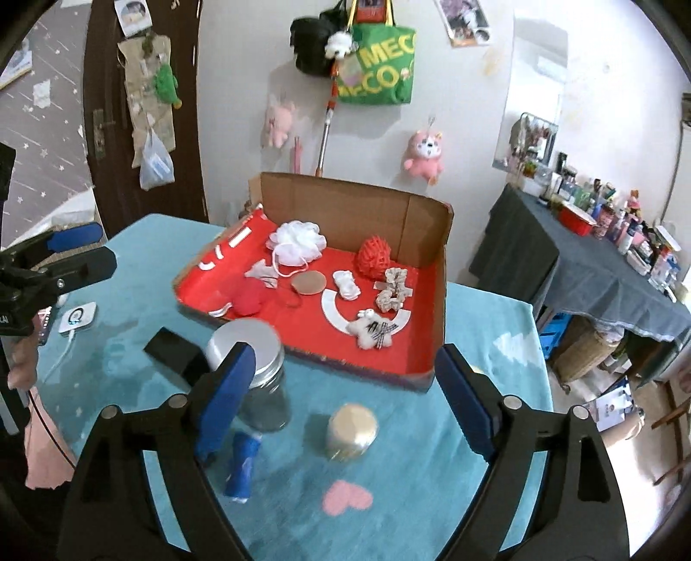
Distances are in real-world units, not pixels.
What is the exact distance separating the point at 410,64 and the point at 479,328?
100.0cm

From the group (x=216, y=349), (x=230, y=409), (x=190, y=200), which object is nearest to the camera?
(x=230, y=409)

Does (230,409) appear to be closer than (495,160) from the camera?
Yes

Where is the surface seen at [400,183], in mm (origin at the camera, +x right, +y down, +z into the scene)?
(287, -458, 1255)

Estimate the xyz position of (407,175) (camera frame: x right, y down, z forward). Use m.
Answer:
(0.318, -0.491, 1.217)

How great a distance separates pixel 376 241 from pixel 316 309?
0.155 m

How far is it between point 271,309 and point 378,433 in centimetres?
22.6

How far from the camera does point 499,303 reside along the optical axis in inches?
16.84

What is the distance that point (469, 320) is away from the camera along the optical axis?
0.392 meters

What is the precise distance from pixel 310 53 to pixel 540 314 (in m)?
1.350

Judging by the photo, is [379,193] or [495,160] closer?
[379,193]

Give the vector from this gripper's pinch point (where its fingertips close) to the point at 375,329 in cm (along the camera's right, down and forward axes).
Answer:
(4.2, 3.5, 22.0)

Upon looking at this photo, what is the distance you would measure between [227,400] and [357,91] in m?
1.143

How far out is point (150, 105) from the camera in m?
0.903

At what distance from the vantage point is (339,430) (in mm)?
182

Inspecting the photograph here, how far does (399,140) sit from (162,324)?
119.8 centimetres

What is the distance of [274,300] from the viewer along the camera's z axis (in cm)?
39.0

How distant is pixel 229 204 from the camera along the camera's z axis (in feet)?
5.421

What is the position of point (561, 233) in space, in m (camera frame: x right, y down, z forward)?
(0.735, -0.142, 0.666)

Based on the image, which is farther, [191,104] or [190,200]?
[190,200]

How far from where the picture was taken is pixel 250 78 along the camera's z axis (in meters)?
1.104

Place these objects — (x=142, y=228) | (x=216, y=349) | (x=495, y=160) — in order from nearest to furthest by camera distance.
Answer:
(x=216, y=349) < (x=142, y=228) < (x=495, y=160)

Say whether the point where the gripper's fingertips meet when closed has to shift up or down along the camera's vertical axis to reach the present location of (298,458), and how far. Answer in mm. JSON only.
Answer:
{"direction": "down", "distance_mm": 148}

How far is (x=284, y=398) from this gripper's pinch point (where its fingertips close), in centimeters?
12.8

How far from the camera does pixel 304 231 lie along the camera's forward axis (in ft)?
1.448

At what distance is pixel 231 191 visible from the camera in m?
1.588

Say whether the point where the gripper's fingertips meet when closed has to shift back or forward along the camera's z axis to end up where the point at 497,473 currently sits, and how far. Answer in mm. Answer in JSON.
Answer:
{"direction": "back", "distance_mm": 88}
